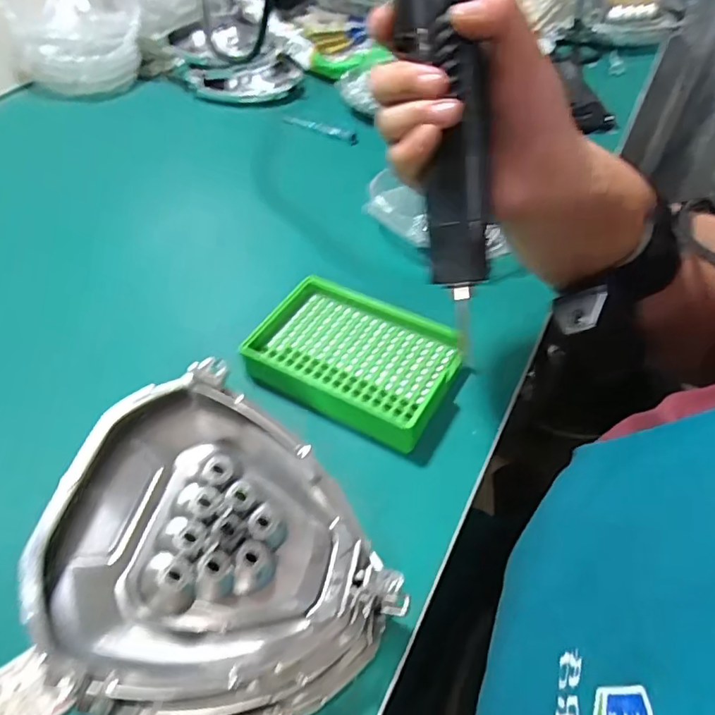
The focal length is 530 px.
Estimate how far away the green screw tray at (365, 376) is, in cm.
38.7
